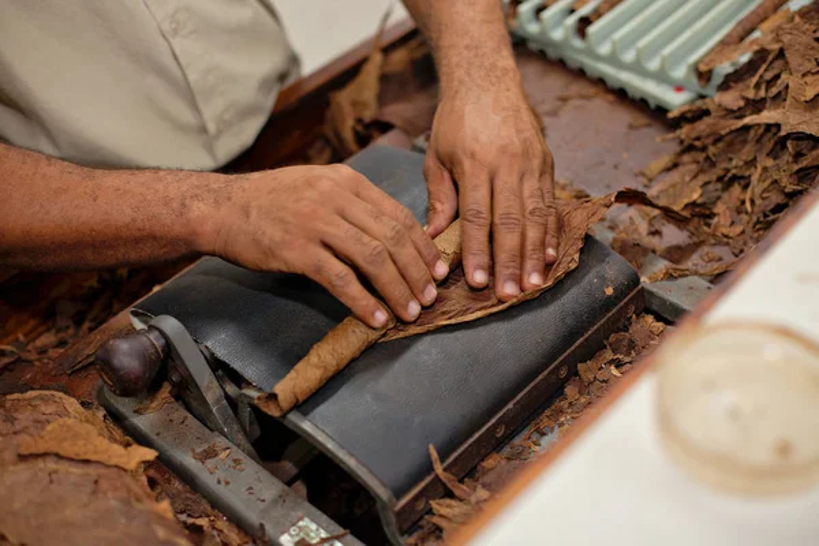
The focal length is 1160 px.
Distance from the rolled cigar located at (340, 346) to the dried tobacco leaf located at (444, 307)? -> 3.0 inches
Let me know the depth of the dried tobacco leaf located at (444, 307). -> 29.5 inches
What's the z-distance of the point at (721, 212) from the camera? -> 34.7 inches
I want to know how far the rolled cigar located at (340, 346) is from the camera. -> 28.3 inches
